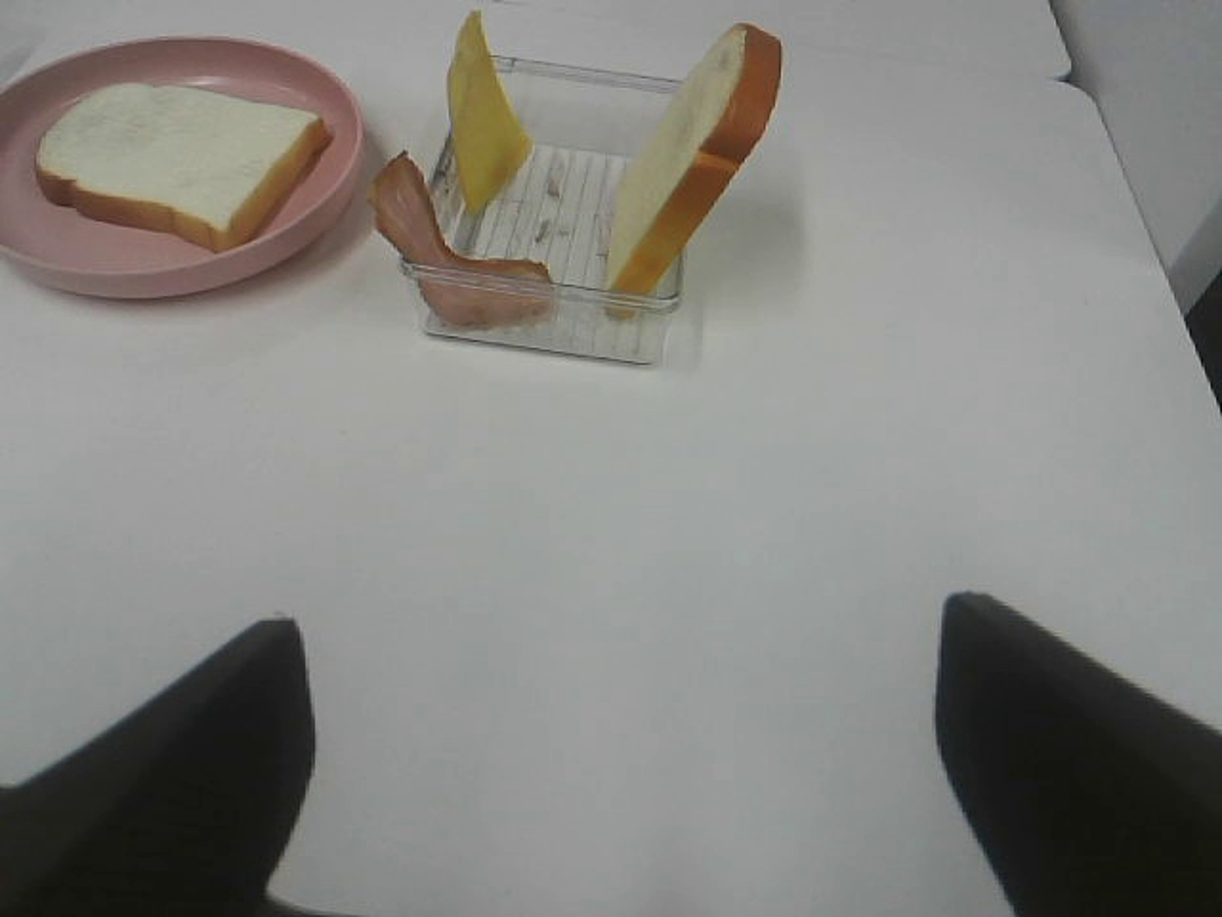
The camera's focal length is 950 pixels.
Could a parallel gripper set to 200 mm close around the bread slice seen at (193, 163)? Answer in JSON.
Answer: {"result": true}
